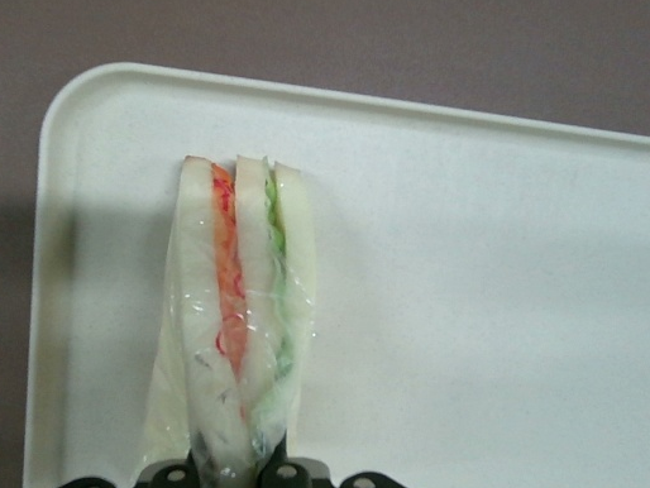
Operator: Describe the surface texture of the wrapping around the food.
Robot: The clear plastic wrapping is shiny and wrinkled.
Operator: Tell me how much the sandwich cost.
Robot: I can't tell the sandwich's price from this photo.
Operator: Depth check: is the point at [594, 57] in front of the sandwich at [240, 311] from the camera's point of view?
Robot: no
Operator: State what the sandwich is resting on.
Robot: The sandwich is on a white tray.
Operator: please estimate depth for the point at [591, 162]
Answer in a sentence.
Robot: It's roughly 24.2 cm from the lens.
